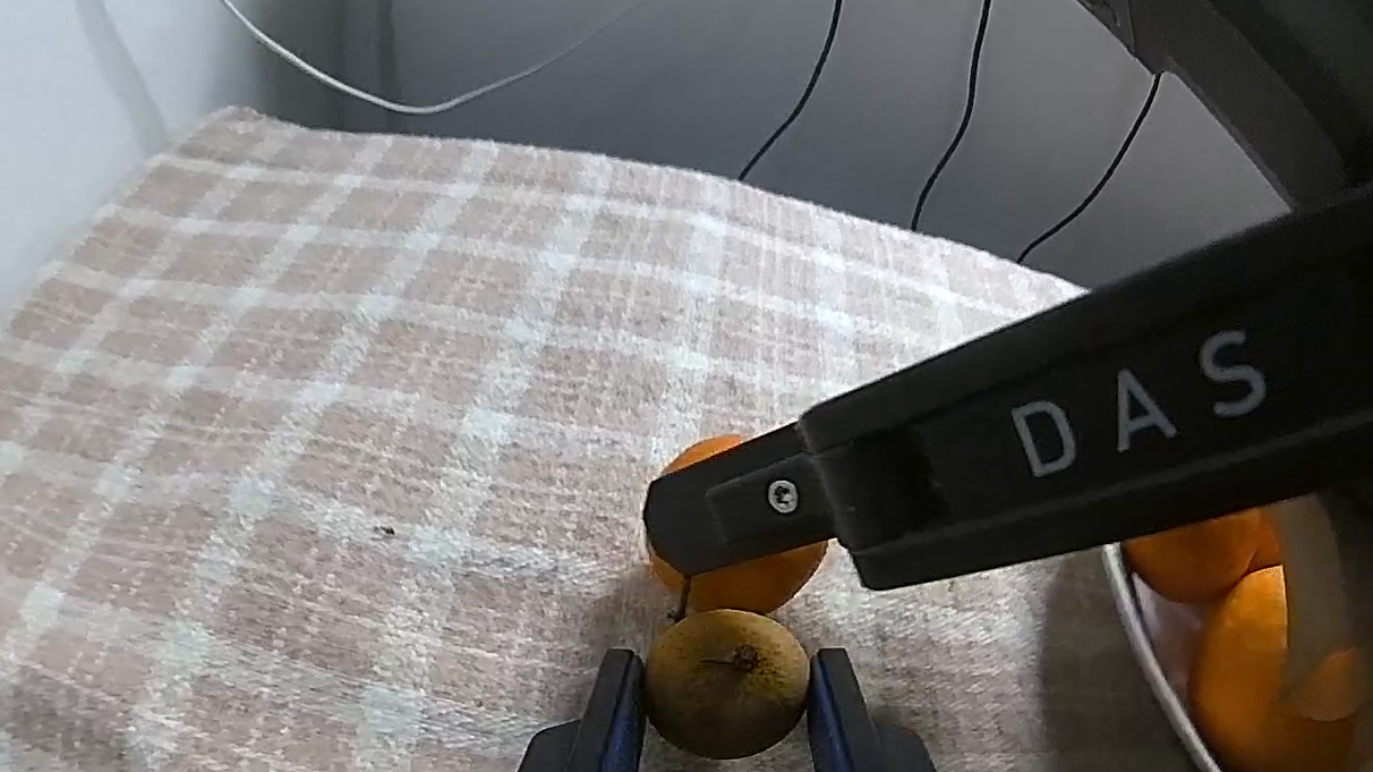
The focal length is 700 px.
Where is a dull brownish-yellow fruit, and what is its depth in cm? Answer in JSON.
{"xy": [724, 676], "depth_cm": 11.5}
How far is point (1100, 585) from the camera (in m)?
0.188
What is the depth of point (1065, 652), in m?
0.170
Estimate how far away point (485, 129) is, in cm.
39.7
